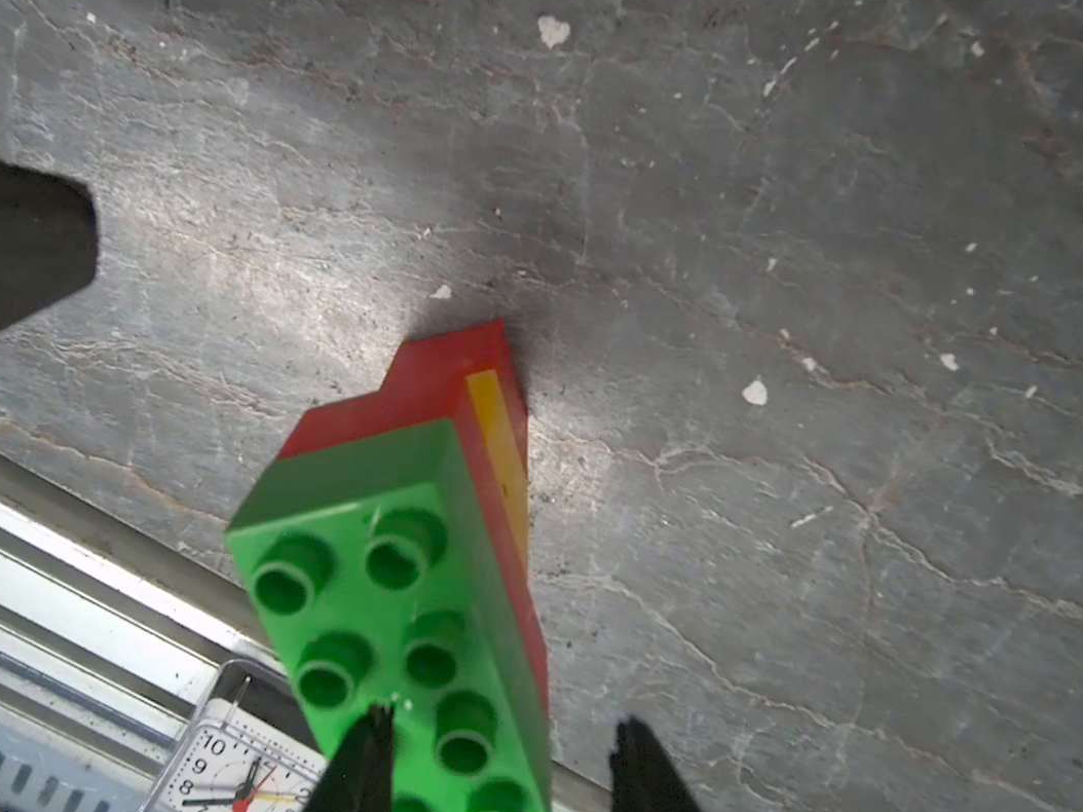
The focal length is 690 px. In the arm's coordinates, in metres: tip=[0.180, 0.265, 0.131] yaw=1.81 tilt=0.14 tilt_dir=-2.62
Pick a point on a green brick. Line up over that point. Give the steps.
Green brick: pixel (403, 626)
Where the gripper would land: (518, 672)
Offset right in the picture ≈ -0.017 m
Offset up in the picture ≈ 0.010 m
Picture right, in the arm's axes = (cos(yaw), sin(yaw)) = (cos(1.81), sin(1.81)) = (-0.237, 0.972)
Picture up, in the arm's axes = (-sin(yaw), cos(yaw)) = (-0.972, -0.237)
Move = offset right · picture right + offset up · picture up = -0.017 · (-0.237, 0.972) + 0.010 · (-0.972, -0.237) = (-0.006, -0.019) m
Goal = tip + move = (0.180, 0.265) + (-0.006, -0.019) = (0.174, 0.246) m
Length of the move = √((-0.006)² + (-0.019)²) = 0.01992 m
Lined up already (within 0.02 m)? 0.01992 < 0.02, so yes
